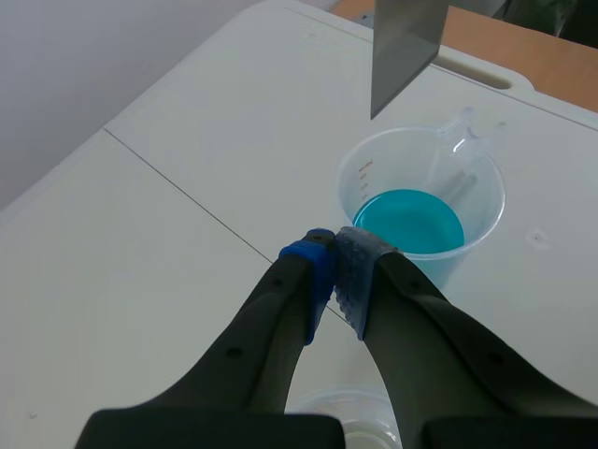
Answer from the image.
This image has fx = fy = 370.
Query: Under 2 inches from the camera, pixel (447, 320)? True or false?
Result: False.
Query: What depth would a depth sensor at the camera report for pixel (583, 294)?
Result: 9.7 inches from the camera.
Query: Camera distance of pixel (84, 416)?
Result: Somewhere near 10.5 inches.
